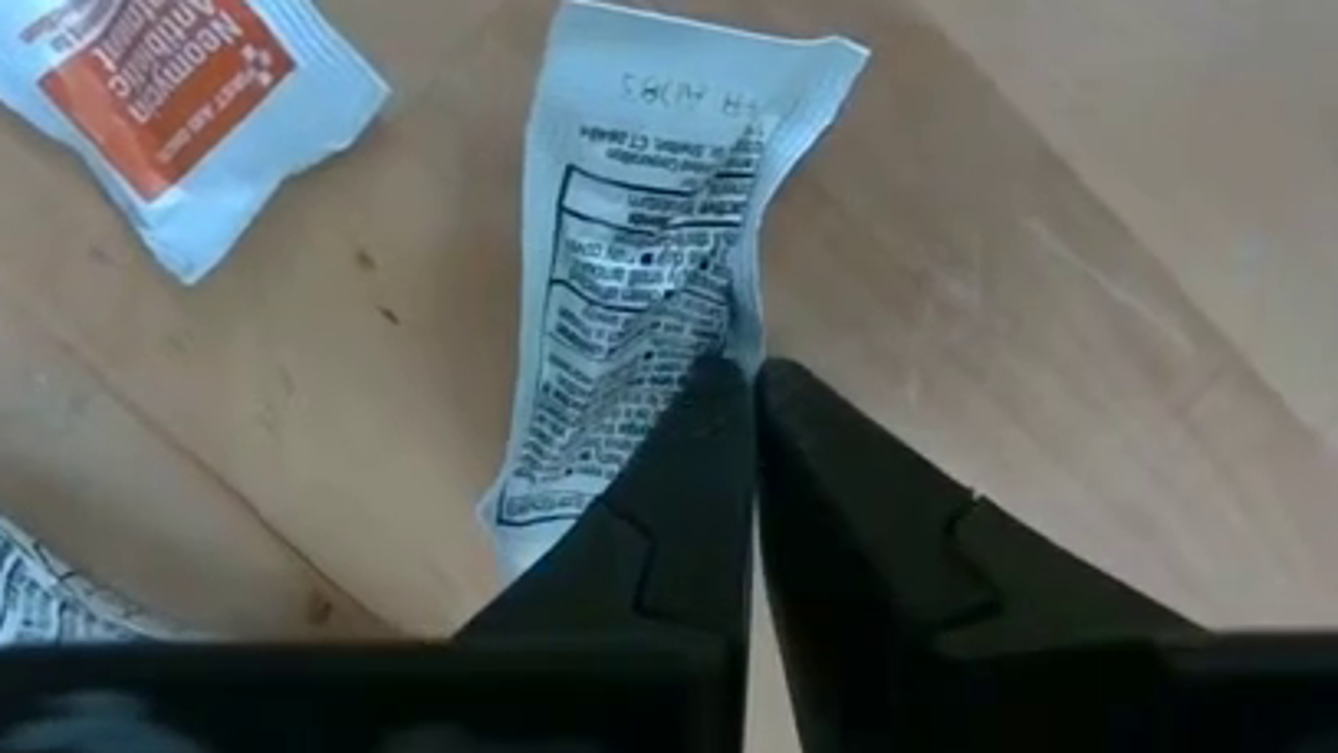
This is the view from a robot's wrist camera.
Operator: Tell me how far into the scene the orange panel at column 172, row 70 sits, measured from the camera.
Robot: Roughly 8.1 cm
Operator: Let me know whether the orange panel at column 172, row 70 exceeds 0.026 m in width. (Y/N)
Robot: N
